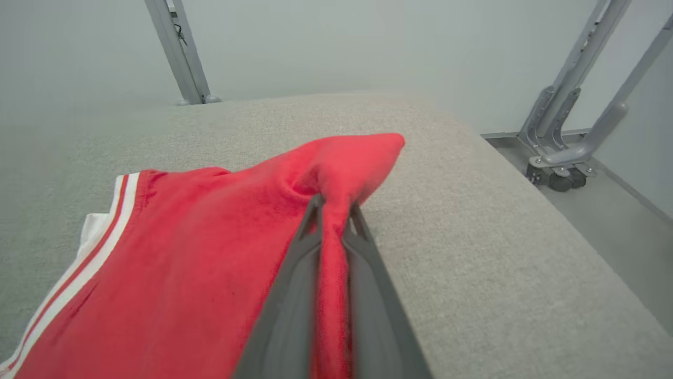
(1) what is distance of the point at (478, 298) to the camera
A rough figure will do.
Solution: 17cm
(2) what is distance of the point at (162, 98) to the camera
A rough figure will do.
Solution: 61cm
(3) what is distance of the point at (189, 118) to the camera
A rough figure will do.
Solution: 33cm
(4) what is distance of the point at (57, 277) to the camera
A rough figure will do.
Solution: 16cm
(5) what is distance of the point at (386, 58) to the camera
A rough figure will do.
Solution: 64cm
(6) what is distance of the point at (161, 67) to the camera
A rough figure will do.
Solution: 56cm
